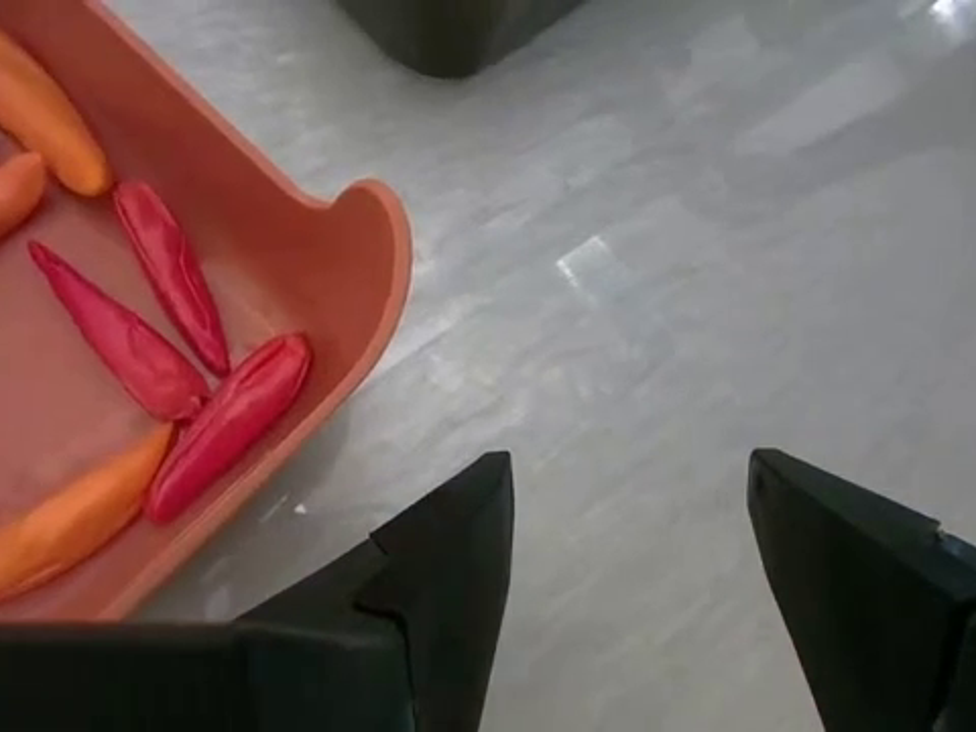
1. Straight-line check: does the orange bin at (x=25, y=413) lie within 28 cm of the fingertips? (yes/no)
Yes
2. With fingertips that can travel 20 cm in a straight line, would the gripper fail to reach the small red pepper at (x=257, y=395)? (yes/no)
No
